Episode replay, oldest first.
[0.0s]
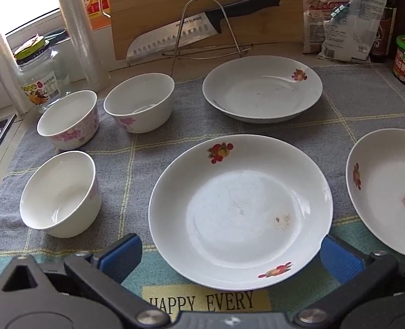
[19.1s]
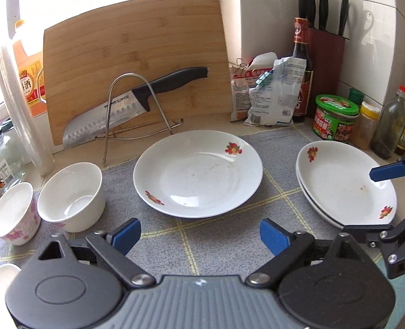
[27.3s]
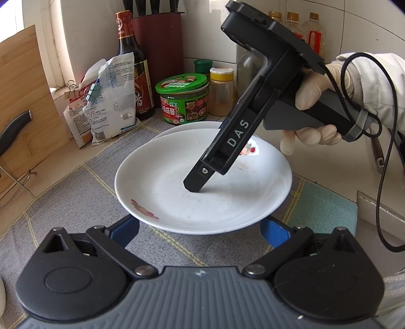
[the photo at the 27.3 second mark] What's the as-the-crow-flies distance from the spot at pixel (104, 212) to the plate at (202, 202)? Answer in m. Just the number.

0.148

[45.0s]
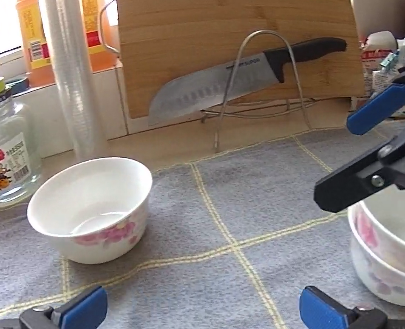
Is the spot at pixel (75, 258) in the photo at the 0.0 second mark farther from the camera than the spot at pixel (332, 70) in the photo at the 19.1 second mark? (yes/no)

No

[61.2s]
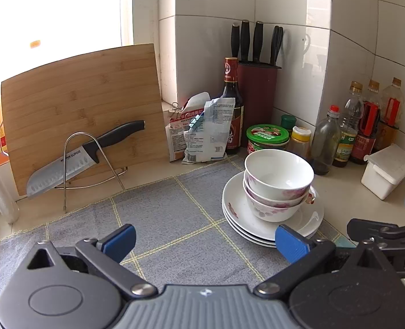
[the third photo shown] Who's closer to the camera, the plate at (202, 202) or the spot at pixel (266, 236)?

spot at pixel (266, 236)

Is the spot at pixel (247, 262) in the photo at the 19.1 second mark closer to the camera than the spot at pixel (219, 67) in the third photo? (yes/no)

Yes

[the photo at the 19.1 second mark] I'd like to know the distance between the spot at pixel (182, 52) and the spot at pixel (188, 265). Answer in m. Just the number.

0.325

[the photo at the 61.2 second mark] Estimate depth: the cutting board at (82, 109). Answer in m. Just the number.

0.358

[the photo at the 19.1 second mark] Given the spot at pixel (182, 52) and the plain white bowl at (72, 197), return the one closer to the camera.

plain white bowl at (72, 197)

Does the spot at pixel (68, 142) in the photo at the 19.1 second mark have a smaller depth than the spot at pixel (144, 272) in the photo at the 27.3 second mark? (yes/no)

No

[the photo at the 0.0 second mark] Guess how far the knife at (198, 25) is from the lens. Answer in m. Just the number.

0.435

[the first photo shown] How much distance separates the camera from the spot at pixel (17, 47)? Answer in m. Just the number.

0.593

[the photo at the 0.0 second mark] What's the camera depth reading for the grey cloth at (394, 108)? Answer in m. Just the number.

0.359

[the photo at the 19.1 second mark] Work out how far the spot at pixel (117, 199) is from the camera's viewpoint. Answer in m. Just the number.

0.270

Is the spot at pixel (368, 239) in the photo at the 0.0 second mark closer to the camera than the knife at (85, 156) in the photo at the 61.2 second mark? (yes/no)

Yes

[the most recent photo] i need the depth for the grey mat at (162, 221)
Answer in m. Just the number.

0.353

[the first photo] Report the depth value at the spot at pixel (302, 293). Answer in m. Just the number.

0.217

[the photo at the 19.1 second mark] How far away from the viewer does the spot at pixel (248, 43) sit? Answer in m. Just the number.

0.394

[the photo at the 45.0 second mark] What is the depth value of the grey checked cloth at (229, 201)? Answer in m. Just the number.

0.315

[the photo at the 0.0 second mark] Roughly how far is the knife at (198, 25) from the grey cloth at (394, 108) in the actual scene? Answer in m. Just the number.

0.358

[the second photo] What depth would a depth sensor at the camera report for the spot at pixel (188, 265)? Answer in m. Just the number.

0.196

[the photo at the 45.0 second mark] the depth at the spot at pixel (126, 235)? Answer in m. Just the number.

0.235

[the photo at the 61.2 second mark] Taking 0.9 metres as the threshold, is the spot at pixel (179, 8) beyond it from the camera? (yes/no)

No

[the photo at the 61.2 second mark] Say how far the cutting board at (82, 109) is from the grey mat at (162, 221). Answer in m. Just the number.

0.263

